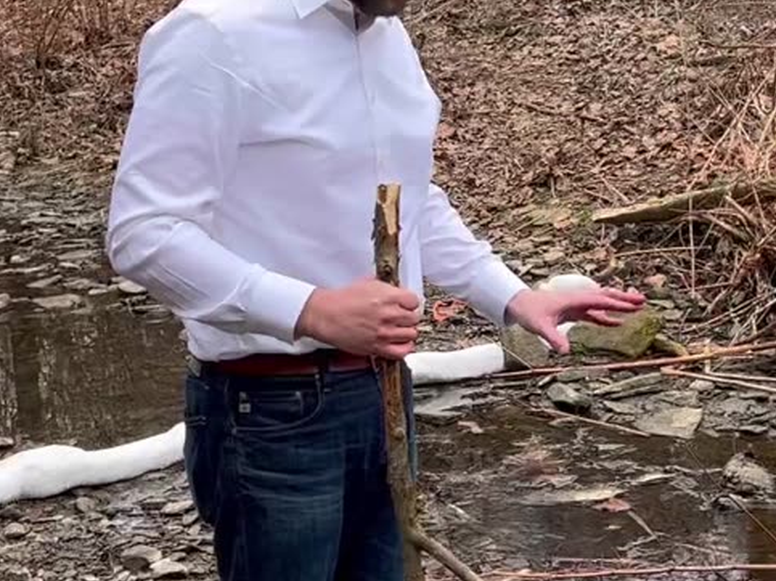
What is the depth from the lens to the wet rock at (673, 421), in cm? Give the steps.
Edges: (637, 419), (701, 423)
Physical span across the view ≈ 23.4 cm
Apparent span = √((701 - 637)² + (423 - 419)²) = 64 px
Focal length ≈ 1550 px
Depth = focal length · physical span / apparent span = 1550 · 23.4 / 64 = 566.7 cm
